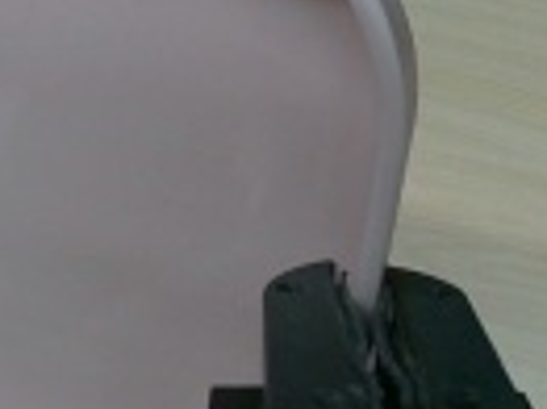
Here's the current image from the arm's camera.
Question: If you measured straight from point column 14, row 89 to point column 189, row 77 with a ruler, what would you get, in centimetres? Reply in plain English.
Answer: Estimated: 3.9 cm.

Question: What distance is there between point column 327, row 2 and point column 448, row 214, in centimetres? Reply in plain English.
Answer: ~23.5 cm

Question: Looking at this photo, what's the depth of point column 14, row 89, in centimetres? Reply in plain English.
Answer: Around 17.8 cm.

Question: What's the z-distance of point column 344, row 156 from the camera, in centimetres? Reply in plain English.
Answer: Roughly 14.5 cm.

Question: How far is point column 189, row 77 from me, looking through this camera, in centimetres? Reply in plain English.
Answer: 16.2 cm.

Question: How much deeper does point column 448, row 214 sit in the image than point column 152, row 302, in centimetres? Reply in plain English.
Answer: Estimated 18.6 cm.

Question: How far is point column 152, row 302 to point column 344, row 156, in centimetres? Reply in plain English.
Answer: The distance is about 5.3 cm.

